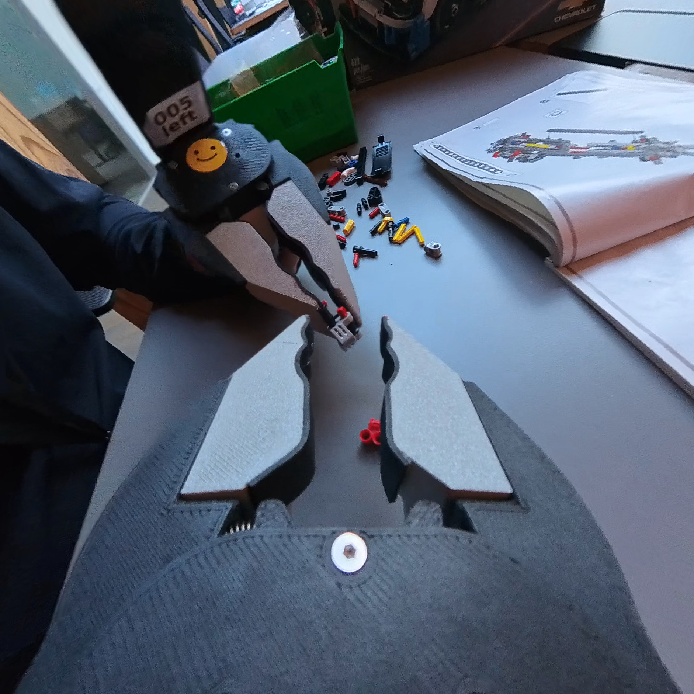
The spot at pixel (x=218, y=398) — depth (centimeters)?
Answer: 8.7 centimeters.
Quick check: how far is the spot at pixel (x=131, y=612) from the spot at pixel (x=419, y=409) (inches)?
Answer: 2.7 inches.
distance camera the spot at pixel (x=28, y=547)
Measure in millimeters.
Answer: 201 millimeters.
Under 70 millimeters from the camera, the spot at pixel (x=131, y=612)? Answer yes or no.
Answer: Yes.
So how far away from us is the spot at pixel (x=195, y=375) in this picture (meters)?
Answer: 0.261 meters.
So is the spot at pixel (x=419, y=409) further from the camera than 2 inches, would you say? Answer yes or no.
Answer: Yes.
